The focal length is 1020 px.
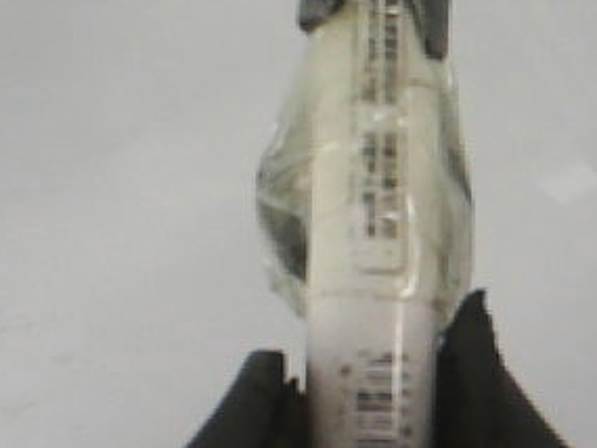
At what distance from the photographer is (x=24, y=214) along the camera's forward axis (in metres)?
0.330

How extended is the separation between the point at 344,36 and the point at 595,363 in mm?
323

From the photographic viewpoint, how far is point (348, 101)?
118 mm

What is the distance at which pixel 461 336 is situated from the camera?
0.115m

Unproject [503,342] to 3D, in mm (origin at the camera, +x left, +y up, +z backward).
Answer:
(-80, -46, -398)

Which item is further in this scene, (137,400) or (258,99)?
(137,400)

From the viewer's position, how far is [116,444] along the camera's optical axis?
38.2 cm

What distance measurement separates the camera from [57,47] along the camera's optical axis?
30.7cm

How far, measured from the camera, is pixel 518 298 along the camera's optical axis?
389 mm

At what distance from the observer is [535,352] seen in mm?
403

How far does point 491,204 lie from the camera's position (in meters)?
0.367

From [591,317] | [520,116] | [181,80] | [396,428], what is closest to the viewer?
[396,428]

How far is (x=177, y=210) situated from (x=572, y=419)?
0.195 m

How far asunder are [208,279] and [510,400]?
10.11 inches

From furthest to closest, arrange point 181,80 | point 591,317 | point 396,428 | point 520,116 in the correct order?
point 591,317 > point 520,116 > point 181,80 > point 396,428

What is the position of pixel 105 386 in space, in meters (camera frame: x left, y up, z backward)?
(0.067, -0.057, -0.368)

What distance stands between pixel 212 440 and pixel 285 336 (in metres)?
0.274

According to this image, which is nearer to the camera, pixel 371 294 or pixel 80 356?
pixel 371 294

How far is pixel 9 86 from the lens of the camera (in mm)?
309

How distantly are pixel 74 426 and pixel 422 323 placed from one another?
28.4 centimetres

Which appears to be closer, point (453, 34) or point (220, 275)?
point (453, 34)

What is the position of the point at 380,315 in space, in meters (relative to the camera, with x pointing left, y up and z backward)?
(-0.009, -0.010, -0.111)

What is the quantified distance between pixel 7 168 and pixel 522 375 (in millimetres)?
212
